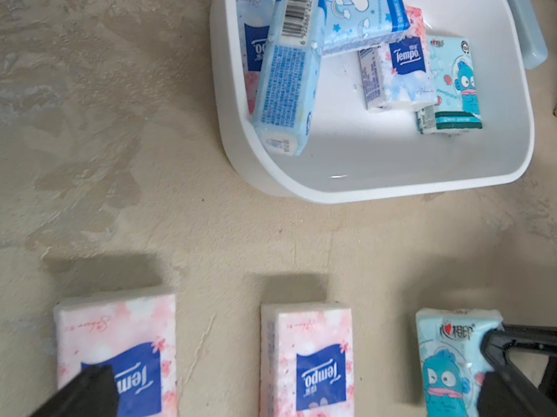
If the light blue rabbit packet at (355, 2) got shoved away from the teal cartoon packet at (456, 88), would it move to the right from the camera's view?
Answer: no
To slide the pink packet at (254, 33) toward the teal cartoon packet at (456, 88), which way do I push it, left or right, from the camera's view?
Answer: right
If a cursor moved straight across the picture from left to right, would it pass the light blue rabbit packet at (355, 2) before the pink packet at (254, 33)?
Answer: no
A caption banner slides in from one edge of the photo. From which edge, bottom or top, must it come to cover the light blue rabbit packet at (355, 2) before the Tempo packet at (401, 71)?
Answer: top
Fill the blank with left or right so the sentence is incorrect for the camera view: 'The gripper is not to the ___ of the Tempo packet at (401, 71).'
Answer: left
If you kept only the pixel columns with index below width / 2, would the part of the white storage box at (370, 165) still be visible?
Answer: no
